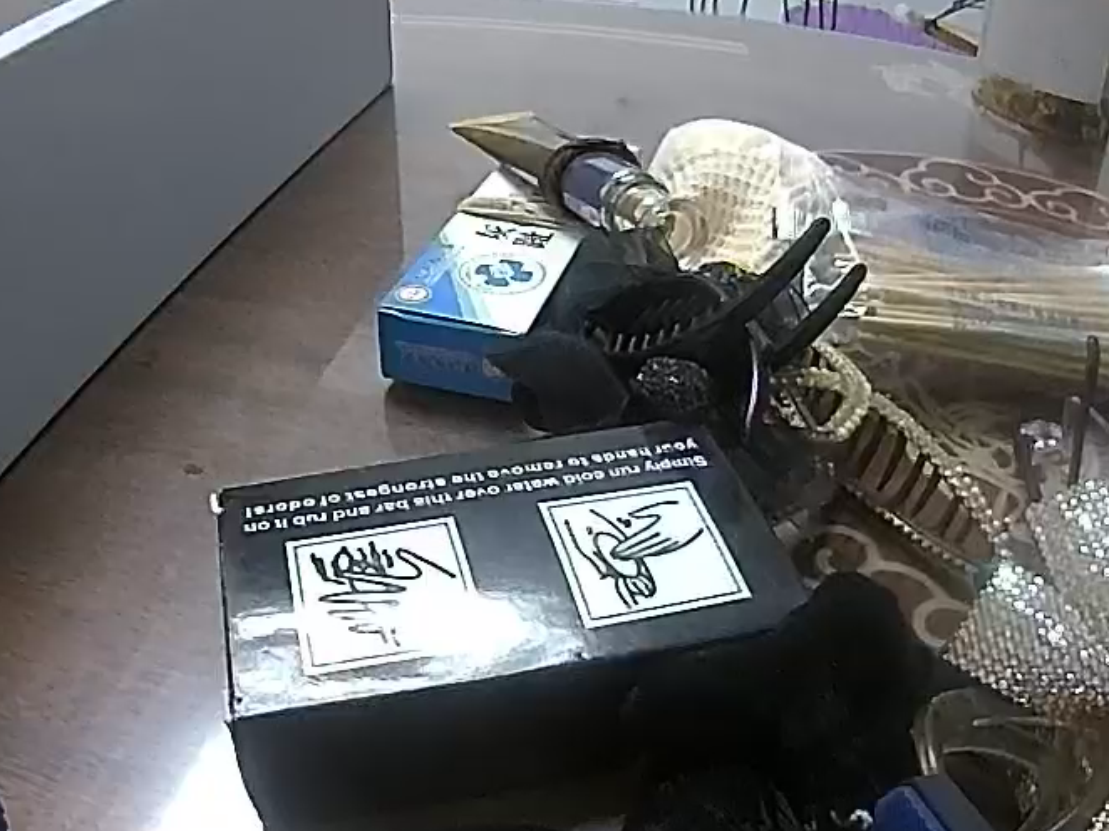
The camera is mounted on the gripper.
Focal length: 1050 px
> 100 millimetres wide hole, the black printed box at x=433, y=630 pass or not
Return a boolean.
true
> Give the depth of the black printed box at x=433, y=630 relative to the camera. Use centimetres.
Depth: 16.8 centimetres.
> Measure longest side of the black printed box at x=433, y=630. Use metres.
Around 0.097 metres, longest side.
